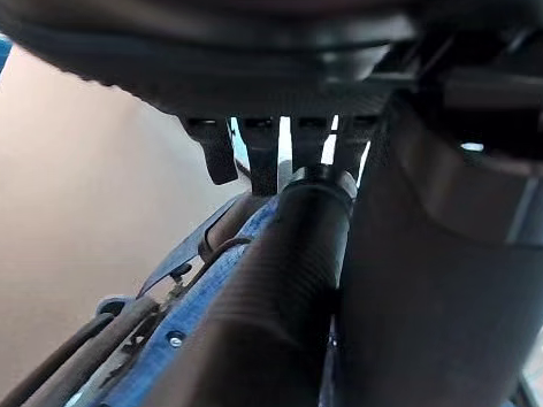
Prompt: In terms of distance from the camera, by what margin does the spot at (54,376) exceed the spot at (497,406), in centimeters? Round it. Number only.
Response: 15

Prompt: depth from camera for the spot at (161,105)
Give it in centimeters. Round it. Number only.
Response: 8

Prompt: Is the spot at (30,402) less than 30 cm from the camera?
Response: Yes.

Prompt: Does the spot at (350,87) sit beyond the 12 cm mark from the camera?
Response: No.

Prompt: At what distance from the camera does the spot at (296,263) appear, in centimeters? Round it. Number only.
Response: 8

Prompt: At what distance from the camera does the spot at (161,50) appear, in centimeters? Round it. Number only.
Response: 6

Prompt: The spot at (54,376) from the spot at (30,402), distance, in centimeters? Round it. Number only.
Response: 2

